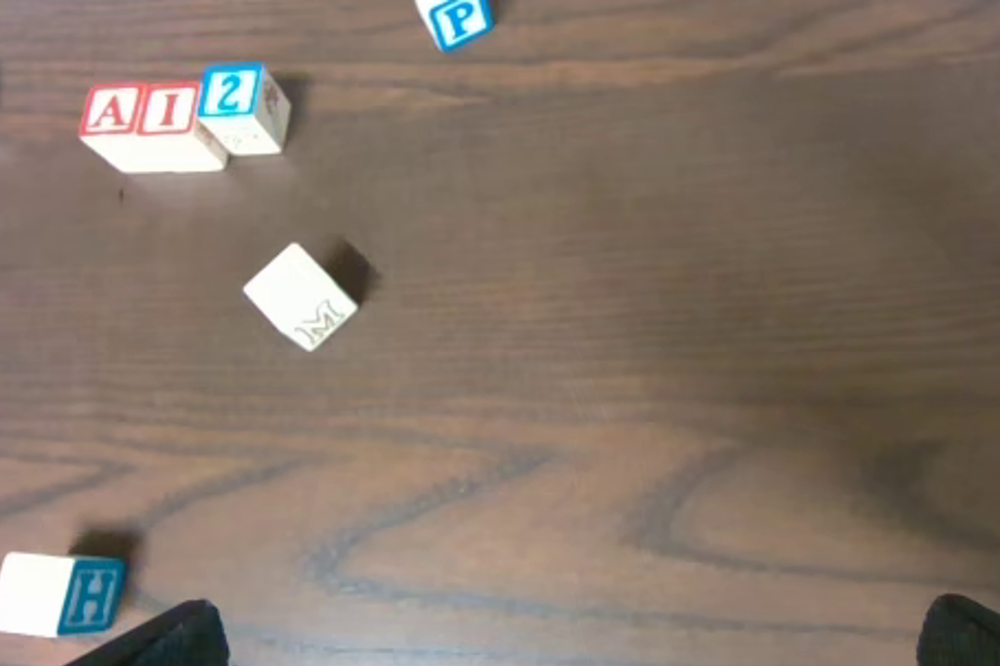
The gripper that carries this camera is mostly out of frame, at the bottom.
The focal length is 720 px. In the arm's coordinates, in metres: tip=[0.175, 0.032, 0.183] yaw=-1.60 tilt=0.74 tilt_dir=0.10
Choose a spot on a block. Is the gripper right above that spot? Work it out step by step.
Block: at (58, 590)
Where the gripper would land: (622, 629)
Gap right in the picture ≈ -0.223 m
Gap up in the picture ≈ 0.013 m
Picture right, in the arm's axes = (cos(yaw), sin(yaw)) = (cos(-1.60), sin(-1.60)) = (-0.029, -1.000)
Picture up, in the arm's axes = (-sin(yaw), cos(yaw)) = (1.000, -0.029)
Move = gap right * picture right + gap up * picture up = -0.223 * (-0.029, -1.000) + 0.013 * (1.000, -0.029) = (0.019, 0.223) m
Target = tip + move = (0.175, 0.032) + (0.019, 0.223) = (0.194, 0.255) m
Length of the move = sqrt(0.019^2 + 0.223^2) = 0.224 m
Lined up (within 0.02 m)? 0.224 >= 0.02, so no
